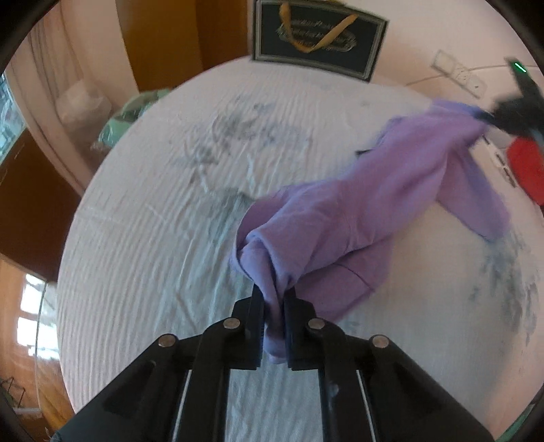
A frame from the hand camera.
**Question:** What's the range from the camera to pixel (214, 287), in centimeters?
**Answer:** 15.8 centimetres

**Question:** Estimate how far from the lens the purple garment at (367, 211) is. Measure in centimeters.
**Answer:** 16.5 centimetres

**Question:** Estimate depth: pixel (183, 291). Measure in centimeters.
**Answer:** 15.5 centimetres

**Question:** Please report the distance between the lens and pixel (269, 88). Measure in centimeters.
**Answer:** 29.7 centimetres

